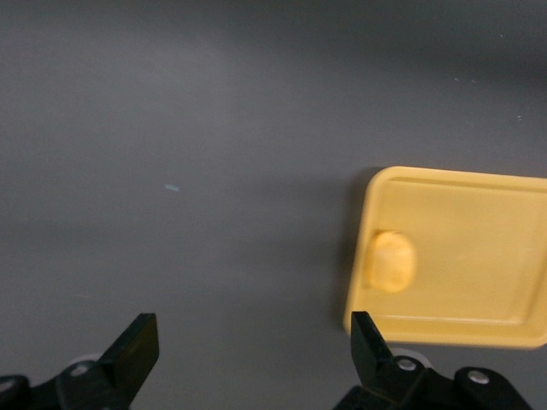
A gripper closing on the potato needs an opening of about 0.07 m.
The distance between the lens and the tray is 0.50 m.
The camera sees the potato at a depth of 0.44 m.
